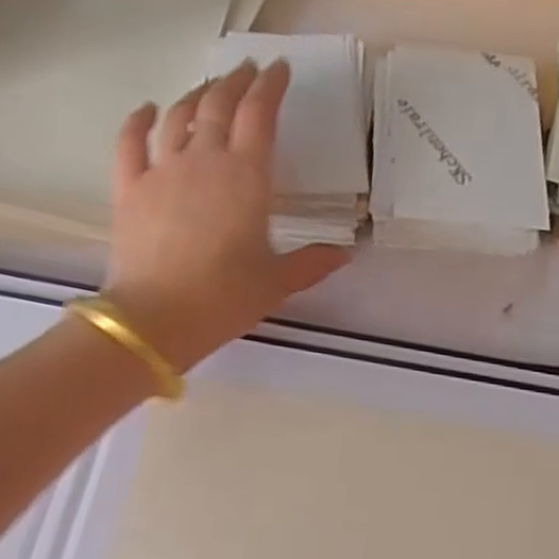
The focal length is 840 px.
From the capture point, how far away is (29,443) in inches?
12.35

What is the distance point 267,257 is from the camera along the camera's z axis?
0.390 m

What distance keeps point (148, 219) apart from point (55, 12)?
10.06 inches

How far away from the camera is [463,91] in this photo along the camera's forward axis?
0.461 metres

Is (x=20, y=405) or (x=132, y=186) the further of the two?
(x=132, y=186)

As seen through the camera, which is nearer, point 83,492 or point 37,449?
point 37,449

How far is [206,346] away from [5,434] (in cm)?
9.2

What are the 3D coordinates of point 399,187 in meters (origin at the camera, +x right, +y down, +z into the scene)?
(0.062, -0.048, 0.431)

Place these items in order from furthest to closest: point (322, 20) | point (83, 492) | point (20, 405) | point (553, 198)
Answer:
point (322, 20) → point (553, 198) → point (83, 492) → point (20, 405)

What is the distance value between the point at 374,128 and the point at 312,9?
13.0 centimetres

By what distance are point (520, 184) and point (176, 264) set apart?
19.0 centimetres

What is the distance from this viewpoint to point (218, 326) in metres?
0.372

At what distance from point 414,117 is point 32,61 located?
0.847 feet

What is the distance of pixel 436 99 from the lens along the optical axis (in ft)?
1.504

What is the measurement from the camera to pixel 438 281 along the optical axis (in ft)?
1.487

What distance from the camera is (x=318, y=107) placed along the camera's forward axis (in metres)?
0.468

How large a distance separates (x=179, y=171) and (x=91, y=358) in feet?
0.313

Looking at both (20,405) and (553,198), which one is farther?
(553,198)

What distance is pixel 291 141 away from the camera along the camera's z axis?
0.463 m

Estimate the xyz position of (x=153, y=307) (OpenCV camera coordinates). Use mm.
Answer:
(-51, 11, 351)

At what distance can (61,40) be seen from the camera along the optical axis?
564mm

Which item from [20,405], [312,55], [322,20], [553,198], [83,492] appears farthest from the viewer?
[322,20]

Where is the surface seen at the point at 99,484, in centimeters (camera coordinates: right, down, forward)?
(-7.9, 9.0, 39.1)
